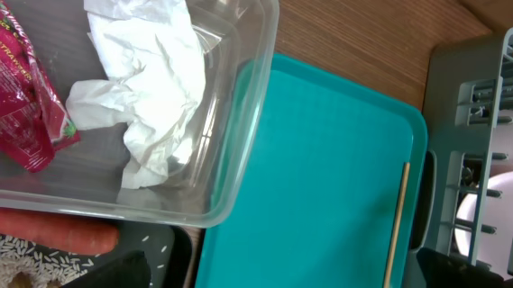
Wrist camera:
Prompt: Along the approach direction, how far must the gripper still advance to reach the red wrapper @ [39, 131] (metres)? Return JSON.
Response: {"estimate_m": 0.132}

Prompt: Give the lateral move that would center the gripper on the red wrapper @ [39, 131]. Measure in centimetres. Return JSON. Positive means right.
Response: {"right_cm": -18.5}

